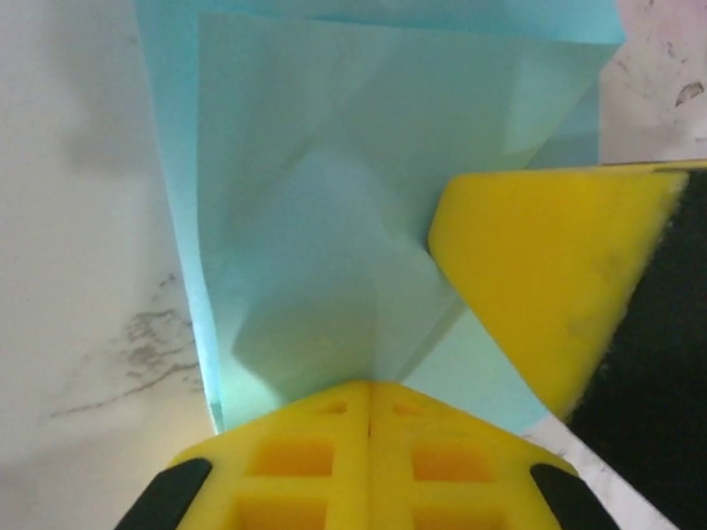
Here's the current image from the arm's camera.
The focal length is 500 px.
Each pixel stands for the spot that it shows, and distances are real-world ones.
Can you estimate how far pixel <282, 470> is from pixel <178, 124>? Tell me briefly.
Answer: Straight-line distance, pixel <178, 124> to pixel <282, 470>: 50 mm.
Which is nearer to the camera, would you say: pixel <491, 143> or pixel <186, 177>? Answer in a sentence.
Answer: Checking pixel <491, 143> against pixel <186, 177>, the one with less depth is pixel <186, 177>.
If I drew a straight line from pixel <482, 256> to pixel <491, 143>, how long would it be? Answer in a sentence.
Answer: In the real scene, pixel <482, 256> and pixel <491, 143> are separated by 28 mm, point to point.
